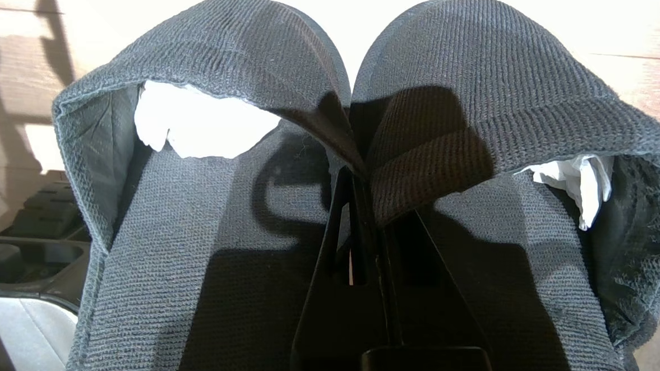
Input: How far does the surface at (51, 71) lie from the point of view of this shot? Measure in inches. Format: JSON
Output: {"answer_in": 16.7}
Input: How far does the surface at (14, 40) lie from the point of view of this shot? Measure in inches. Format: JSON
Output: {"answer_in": 16.2}
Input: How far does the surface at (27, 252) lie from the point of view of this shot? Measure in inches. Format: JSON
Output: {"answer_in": 12.3}
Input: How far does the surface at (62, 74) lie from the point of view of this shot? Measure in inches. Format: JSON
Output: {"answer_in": 16.7}
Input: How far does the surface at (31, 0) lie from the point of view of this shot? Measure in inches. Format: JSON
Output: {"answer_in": 15.5}
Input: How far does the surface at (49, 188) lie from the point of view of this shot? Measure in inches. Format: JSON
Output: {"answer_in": 16.7}
